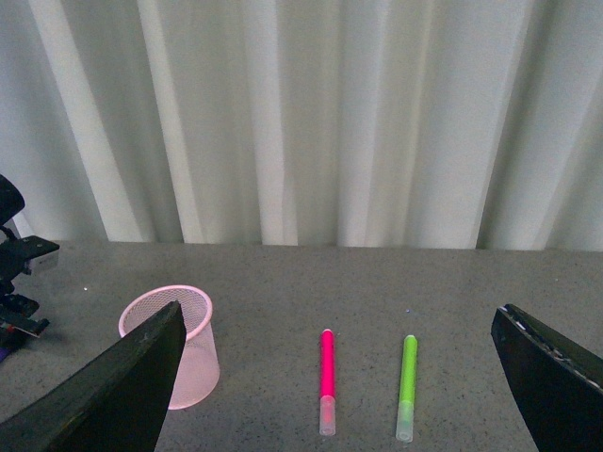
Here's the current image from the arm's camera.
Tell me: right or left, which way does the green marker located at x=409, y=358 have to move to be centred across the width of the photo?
Left.

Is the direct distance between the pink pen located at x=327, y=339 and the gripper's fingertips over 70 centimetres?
No.

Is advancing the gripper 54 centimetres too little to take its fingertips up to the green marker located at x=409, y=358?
No.

